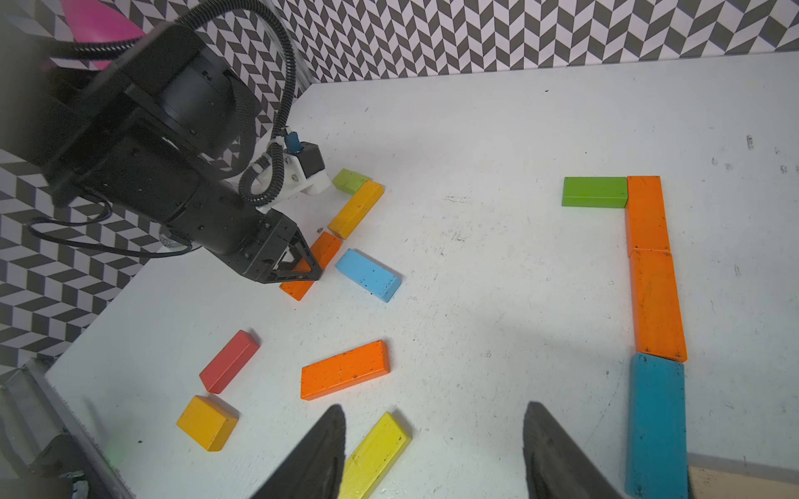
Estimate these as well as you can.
- Which one is more distant from the lens: the pale green block at x=349, y=180 or the green head block at x=594, y=191?
- the pale green block
- What's the minimum gripper opening that fits around the green head block at x=594, y=191?
- about 0.032 m
- please estimate depth for the teal block at x=656, y=423
- about 0.186 m
